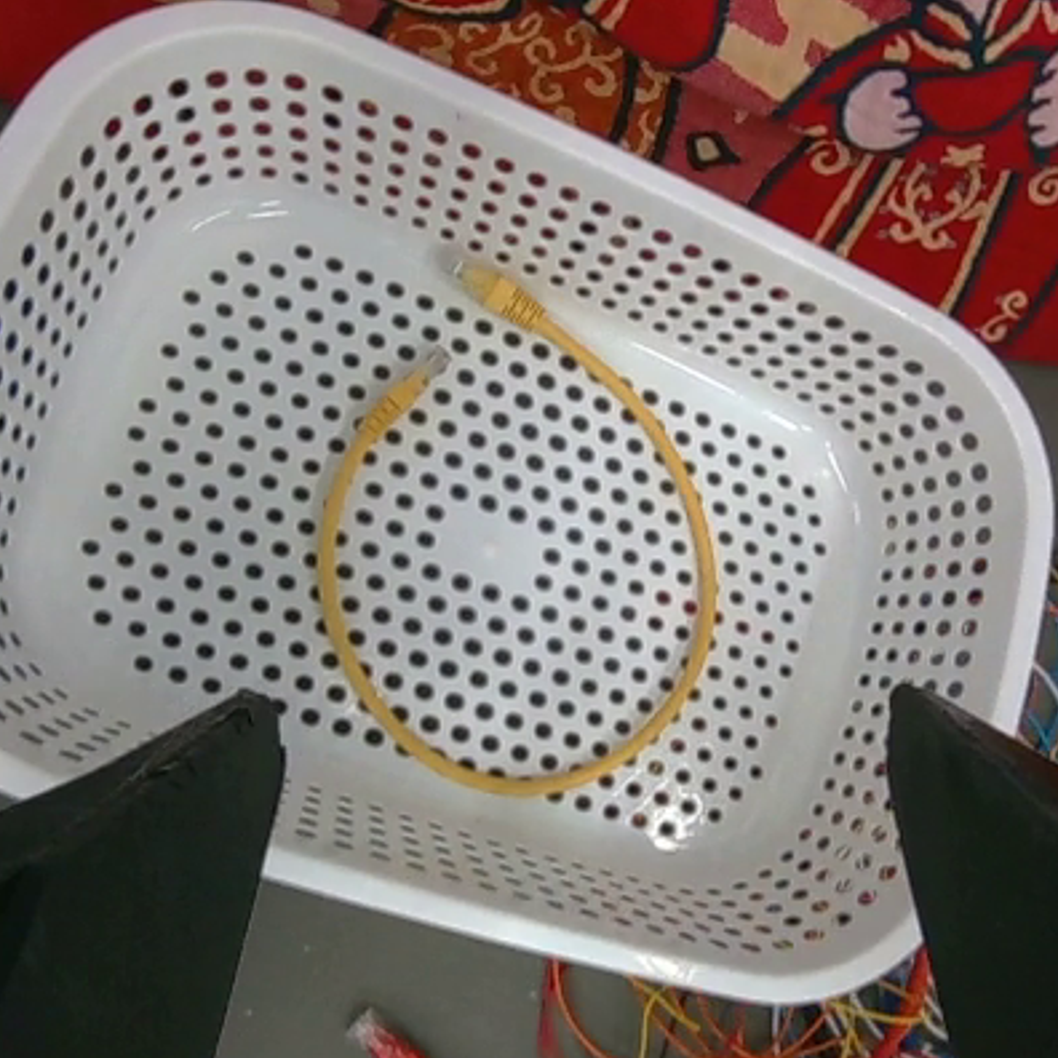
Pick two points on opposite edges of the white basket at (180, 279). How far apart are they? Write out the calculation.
Physical size ≈ 24.3 cm
Opposite edges: (303, 886), (617, 154)
Apparent size = √((617 - 303)² + (886 - 154)²) = 797 px
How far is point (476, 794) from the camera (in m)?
0.387
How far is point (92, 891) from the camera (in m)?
0.093
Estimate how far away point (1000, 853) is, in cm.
10.8
